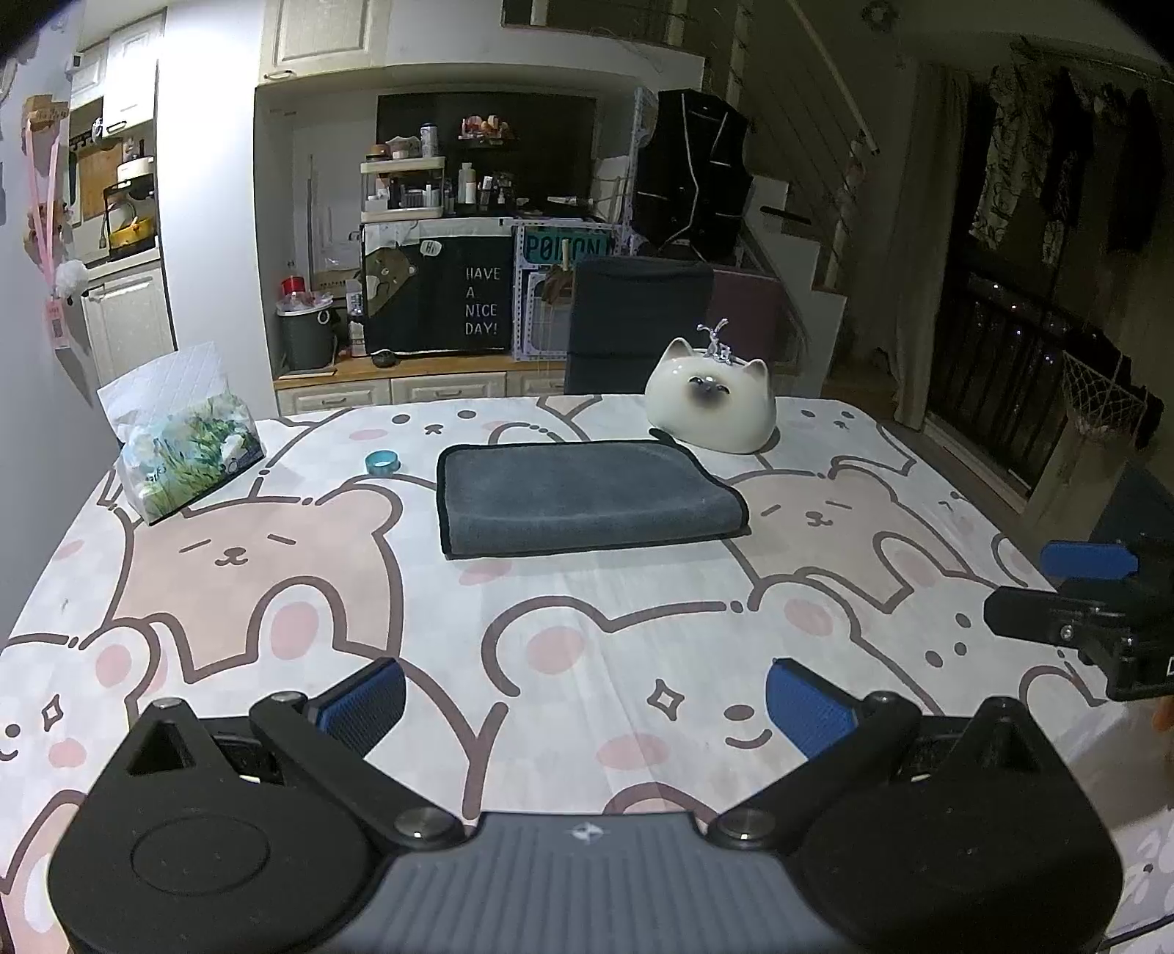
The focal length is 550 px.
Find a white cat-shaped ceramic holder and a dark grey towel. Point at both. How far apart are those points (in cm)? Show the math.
White cat-shaped ceramic holder: pixel (711, 398), depth ≈ 64.2 cm
Dark grey towel: pixel (601, 494), depth ≈ 55.3 cm
Gap across the image ≈ 18.6 cm
Depth gap = 64.2 − 55.3 = 8.9 cm
Straight-line distance = √(gap across the image² + depth gap²) = √(18.6² + 8.9²) = 20.6 cm
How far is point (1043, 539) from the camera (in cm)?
197.4
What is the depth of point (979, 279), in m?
2.16
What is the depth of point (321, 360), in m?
2.01
